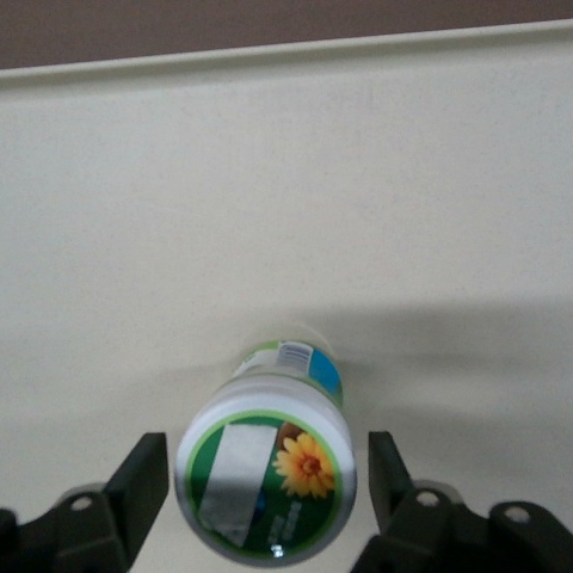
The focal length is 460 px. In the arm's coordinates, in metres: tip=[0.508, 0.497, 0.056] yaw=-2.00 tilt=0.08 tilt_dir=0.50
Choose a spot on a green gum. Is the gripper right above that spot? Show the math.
Green gum: at (270, 473)
Going straight down, the gripper lands at: (269, 445)
Offset right in the image ≈ 0.004 m
Offset up in the image ≈ -0.001 m
Image right, in the arm's axes = (cos(yaw), sin(yaw)) = (cos(-2.00), sin(-2.00)) = (-0.416, -0.909)
Image up, in the arm's axes = (-sin(yaw), cos(yaw)) = (0.909, -0.416)
Move = offset right * image right + offset up * image up = 0.004 * (-0.416, -0.909) + (-0.001) * (0.909, -0.416) = (-0.003, -0.003) m
Goal = tip + move = (0.508, 0.497) + (-0.003, -0.003) = (0.505, 0.494) m
Distance to move = sqrt((-0.003)^2 + (-0.003)^2) = 0.004 m
Lined up (within 0.02 m)? 0.004 < 0.02, so yes
